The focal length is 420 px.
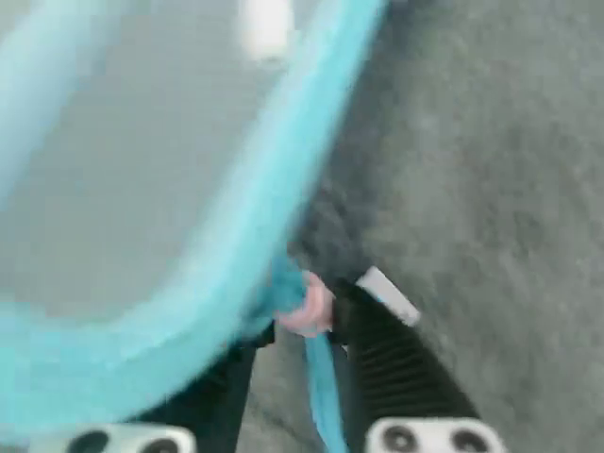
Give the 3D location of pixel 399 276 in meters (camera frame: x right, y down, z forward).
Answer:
(0.033, 0.018, 0.156)

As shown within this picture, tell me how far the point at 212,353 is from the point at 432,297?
0.092 meters

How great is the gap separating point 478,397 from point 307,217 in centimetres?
9.5

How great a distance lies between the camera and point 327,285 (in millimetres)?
152

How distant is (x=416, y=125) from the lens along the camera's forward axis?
6.05 inches

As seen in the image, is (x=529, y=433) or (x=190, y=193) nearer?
(x=190, y=193)

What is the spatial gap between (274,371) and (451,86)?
12.1 centimetres

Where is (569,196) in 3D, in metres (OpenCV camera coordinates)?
(0.100, -0.012, 0.165)

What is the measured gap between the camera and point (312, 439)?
15.4 cm

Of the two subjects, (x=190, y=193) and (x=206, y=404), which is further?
(x=190, y=193)

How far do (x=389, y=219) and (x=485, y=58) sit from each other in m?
0.069

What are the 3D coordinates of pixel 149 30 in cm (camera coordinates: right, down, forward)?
(-5.2, -6.3, 13.7)

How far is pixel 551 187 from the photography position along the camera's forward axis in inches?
6.43

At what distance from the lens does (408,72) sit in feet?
0.499

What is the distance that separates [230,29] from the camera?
0.141m

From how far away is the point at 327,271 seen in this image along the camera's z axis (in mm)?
152

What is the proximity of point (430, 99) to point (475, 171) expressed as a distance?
0.031m

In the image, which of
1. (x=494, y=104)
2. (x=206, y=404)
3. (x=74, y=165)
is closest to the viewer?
(x=206, y=404)

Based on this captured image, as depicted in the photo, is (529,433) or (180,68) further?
(529,433)

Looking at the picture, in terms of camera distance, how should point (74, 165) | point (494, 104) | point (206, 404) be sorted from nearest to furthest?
point (206, 404) → point (74, 165) → point (494, 104)

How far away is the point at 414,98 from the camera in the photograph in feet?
0.502

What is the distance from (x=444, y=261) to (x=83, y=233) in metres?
0.125

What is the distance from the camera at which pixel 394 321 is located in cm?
11.1
